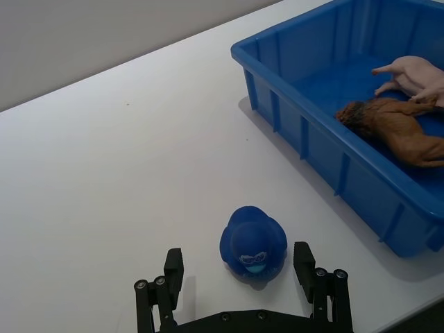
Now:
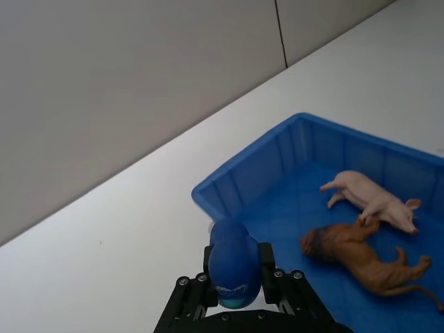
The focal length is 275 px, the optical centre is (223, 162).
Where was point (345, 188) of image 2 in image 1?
[402, 73]
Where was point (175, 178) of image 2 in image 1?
[213, 58]
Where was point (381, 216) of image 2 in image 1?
[437, 102]
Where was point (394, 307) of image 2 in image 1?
[425, 183]
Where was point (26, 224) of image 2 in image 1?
[61, 81]
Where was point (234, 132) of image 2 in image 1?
hidden
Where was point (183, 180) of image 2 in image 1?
[221, 60]
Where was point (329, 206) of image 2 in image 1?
[376, 93]
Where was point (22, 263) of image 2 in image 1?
[55, 112]
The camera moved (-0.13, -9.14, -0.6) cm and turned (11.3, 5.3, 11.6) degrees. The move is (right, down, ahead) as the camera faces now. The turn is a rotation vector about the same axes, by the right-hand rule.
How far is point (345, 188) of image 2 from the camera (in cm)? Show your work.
In image 1: (402, 73)
Lens distortion: small
Corrected for the turn = (402, 73) rotated by (-11.3, -5.3, -11.6) degrees = (346, 105)
Disparity in y = 105 - 188 = -83 px
Pixels from centre = 105 - 162 = -57 px
Depth = (focal length * move down - pixels from centre * move ahead) / disparity = (275 * (-9.14) - (-57) * (-0.6)) / (-83) = (-2513.5 - 34.2) / (-83) = -2547.7 / (-83) = 30.7 cm
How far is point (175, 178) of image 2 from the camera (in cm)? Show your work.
In image 1: (213, 58)
Lens distortion: small
Corrected for the turn = (213, 58) rotated by (-11.3, -5.3, -11.6) degrees = (174, 122)
Disparity in y = 122 - 178 = -56 px
Pixels from centre = 122 - 162 = -40 px
Depth = (focal length * move down - pixels from centre * move ahead) / disparity = (275 * (-9.14) - (-40) * (-0.6)) / (-56) = (-2513.5 - 24) / (-56) = -2537.5 / (-56) = 45.3 cm
